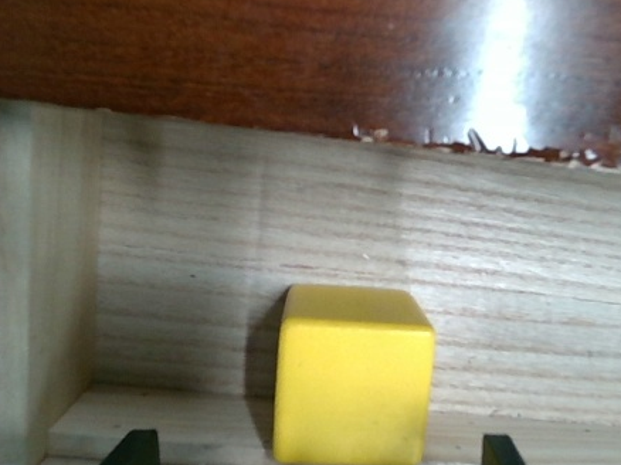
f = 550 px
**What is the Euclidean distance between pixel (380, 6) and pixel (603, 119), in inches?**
Around 2.2 inches

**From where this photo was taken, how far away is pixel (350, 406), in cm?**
Around 17.2 centimeters

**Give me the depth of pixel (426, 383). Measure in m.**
Around 0.171 meters

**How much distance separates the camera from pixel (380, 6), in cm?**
Around 12.0 centimeters

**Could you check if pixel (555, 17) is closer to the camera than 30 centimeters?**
Yes

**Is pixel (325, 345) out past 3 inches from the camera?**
Yes

